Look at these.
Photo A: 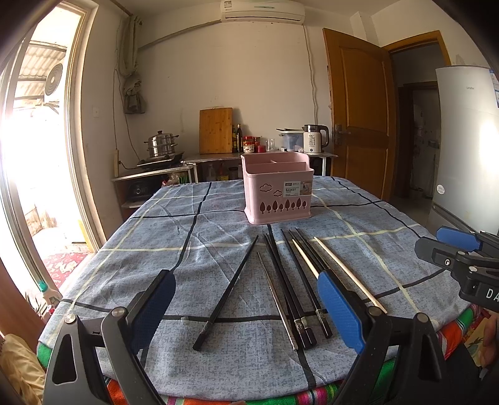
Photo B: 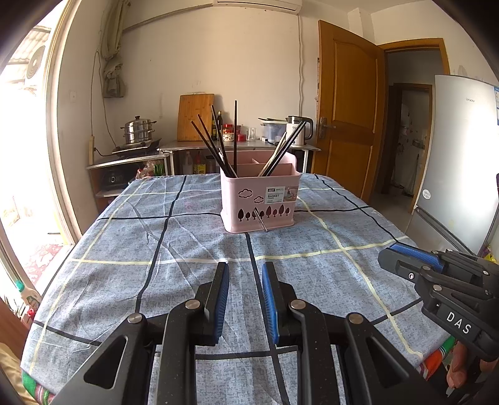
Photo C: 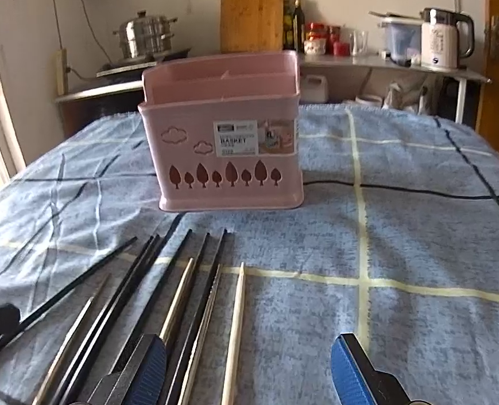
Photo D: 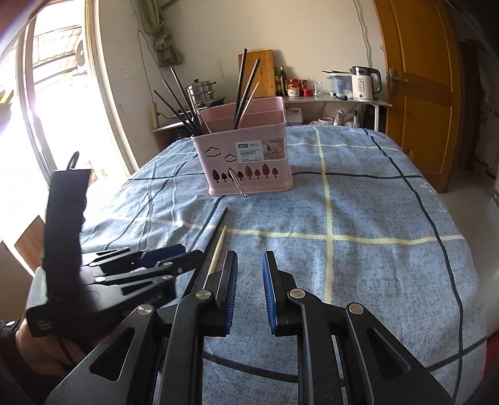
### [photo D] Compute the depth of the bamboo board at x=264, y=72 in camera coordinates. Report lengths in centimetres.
128.2 centimeters

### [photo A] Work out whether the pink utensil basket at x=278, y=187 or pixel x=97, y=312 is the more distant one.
the pink utensil basket at x=278, y=187

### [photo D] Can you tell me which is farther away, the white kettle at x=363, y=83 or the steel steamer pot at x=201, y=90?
the steel steamer pot

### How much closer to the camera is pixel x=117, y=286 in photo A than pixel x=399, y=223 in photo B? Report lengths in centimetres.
159.9 centimeters

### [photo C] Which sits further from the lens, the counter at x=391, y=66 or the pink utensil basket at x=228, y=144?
the counter

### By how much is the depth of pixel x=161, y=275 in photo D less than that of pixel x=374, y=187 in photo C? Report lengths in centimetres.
22.7 centimeters

